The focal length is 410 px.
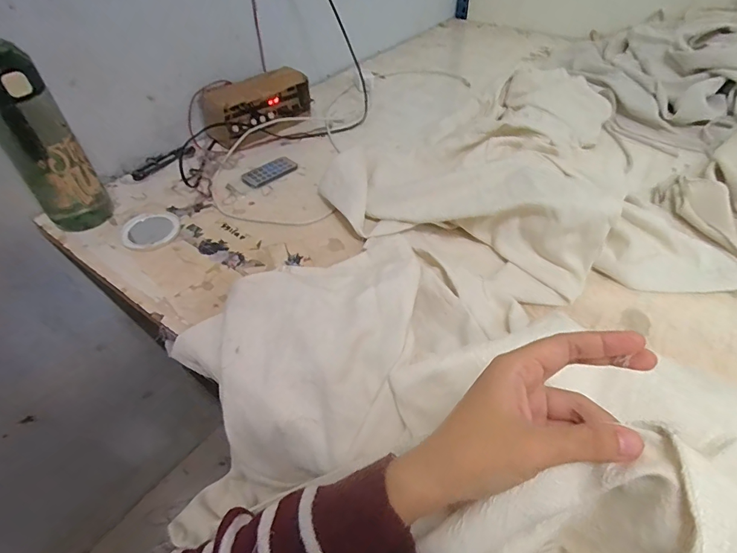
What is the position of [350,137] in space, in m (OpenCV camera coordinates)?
(-0.032, -0.247, 0.728)

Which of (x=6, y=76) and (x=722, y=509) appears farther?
(x=6, y=76)

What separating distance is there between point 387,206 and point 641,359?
37.1 centimetres

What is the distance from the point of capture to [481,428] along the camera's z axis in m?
0.217

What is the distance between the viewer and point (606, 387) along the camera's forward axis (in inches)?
13.17

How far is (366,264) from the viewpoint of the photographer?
1.588 ft

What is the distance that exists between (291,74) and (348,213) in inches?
14.03

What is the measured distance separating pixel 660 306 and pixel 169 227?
60.8 cm

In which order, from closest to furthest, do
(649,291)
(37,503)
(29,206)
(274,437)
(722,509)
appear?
(722,509)
(274,437)
(649,291)
(29,206)
(37,503)

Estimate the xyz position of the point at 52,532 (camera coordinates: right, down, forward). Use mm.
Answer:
(-633, 513, 819)

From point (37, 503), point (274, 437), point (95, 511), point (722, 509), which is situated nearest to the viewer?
point (722, 509)

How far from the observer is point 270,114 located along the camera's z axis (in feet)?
2.378

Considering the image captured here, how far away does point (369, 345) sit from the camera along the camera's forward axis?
37.1 cm

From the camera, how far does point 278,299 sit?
409 mm

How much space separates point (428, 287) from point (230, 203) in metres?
0.326

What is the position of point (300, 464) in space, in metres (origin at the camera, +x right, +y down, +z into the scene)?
(-0.057, 0.158, 0.344)

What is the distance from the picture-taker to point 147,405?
90.7 cm

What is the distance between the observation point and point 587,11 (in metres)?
1.152

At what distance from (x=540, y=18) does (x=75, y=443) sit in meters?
1.570

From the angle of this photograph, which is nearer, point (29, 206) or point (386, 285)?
point (386, 285)

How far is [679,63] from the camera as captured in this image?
2.485ft

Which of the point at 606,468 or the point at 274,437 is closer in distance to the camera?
the point at 606,468

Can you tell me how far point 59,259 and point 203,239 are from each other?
260mm
